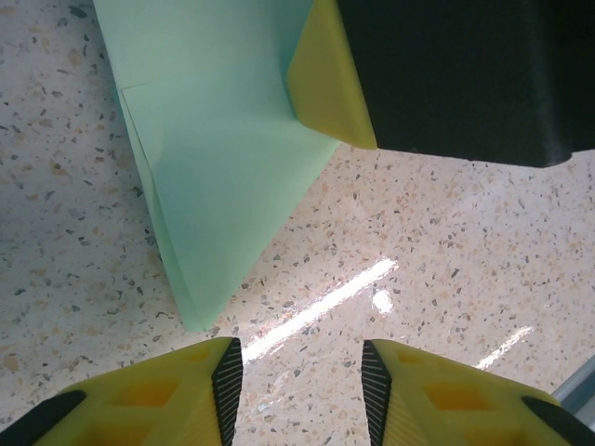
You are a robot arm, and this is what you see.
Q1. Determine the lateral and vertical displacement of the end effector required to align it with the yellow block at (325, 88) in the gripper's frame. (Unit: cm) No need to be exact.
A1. To line the gripper up with the yellow block at (325, 88) in its own frame, it should move 1 cm right and 6 cm up.

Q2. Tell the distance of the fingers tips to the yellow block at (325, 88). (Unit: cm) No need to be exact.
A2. That's about 7 cm.

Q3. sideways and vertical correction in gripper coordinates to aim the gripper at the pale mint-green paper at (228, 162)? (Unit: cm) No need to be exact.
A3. It's 3 cm left and 3 cm up in the gripper's frame.

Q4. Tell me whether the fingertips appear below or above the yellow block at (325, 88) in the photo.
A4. The fingertips appear below the yellow block at (325, 88) in the photo.

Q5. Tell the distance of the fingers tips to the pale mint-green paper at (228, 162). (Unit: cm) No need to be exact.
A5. That's about 8 cm.

